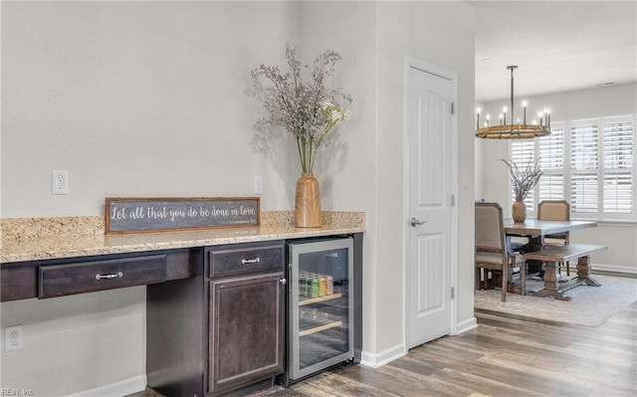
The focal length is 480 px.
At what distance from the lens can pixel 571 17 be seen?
4148 mm

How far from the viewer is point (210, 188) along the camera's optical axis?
2924 millimetres

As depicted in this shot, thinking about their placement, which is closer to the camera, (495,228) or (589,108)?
(495,228)

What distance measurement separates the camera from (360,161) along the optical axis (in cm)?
311

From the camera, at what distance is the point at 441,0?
359cm

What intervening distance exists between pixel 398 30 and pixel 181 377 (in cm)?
245

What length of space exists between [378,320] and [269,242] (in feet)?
3.16

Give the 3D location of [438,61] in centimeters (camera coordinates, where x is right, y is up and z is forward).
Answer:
(88, 101, 355)

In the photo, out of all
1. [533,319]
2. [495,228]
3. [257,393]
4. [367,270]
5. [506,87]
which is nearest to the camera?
[257,393]

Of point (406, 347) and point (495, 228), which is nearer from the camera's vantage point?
point (406, 347)

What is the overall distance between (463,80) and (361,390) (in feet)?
8.10

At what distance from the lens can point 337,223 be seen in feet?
10.6

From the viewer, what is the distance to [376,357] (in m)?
2.99

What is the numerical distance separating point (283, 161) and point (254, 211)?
45 cm

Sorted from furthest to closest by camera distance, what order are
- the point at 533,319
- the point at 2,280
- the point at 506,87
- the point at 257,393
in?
the point at 506,87 → the point at 533,319 → the point at 257,393 → the point at 2,280

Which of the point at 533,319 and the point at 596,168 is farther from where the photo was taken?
the point at 596,168

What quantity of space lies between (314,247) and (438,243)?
3.93 ft

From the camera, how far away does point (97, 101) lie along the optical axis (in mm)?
2439

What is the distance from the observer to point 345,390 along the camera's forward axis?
2.63 m

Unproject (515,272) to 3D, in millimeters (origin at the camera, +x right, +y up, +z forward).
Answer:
(2403, -900, 5926)

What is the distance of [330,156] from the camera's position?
329 cm

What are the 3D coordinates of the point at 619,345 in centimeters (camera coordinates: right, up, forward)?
(213, -104, 343)

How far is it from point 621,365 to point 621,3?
9.13ft
